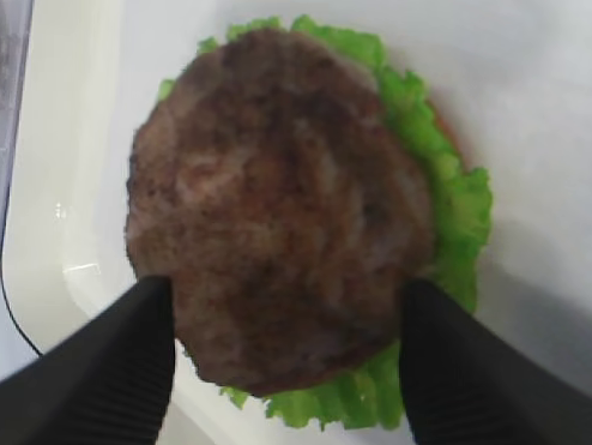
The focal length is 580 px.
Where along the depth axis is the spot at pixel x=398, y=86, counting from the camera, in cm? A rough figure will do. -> 13 cm
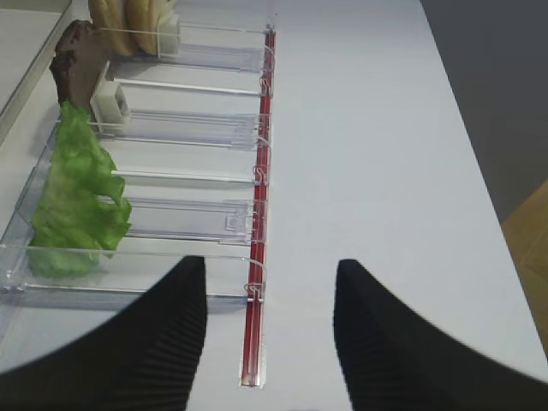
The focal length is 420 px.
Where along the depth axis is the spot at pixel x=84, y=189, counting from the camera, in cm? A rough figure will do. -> 26 cm
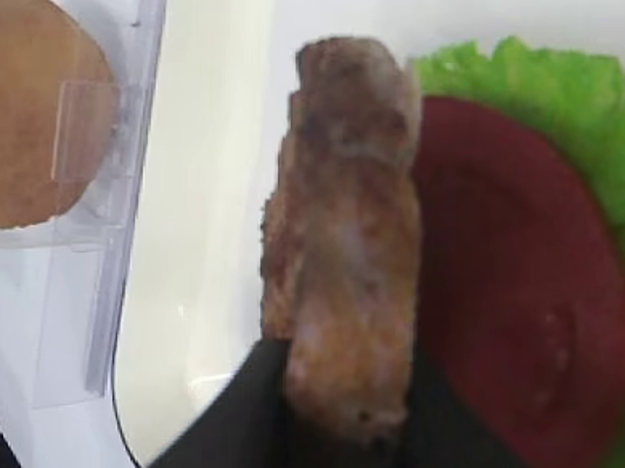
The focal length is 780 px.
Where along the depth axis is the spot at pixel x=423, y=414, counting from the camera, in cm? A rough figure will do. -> 9 cm
